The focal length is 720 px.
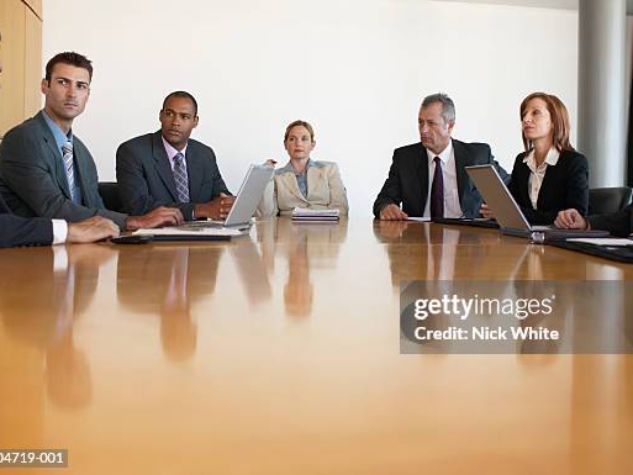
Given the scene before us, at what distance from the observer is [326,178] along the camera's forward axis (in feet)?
19.0

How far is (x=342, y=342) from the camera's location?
69 centimetres

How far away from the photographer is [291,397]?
0.50m

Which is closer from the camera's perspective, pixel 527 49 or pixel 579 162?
pixel 579 162

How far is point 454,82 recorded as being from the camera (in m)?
8.23

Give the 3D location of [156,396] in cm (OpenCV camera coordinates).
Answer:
(-11, 11, 49)

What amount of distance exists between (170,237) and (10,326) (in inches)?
52.4

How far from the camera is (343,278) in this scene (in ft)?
4.09

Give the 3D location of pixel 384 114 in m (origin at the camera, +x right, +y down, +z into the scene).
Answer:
(0.76, -1.39, 8.08)

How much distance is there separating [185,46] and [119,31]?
675 mm

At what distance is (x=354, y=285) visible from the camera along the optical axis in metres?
1.14

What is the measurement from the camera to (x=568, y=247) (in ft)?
6.05

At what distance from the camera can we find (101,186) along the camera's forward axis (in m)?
4.81

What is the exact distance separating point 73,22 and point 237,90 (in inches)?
69.0

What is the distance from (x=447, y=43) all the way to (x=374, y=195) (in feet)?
6.30

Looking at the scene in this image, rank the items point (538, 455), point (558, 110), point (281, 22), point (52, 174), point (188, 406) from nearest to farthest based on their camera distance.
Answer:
1. point (538, 455)
2. point (188, 406)
3. point (52, 174)
4. point (558, 110)
5. point (281, 22)

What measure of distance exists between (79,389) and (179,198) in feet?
13.6

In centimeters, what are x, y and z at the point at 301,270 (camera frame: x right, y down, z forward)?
(-3, 6, 136)

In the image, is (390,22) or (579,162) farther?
(390,22)

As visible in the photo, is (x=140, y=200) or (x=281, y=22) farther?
(x=281, y=22)

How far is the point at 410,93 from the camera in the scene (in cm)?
813

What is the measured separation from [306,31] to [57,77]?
462 cm

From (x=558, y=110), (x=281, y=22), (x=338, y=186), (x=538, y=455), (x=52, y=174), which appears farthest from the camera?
(x=281, y=22)
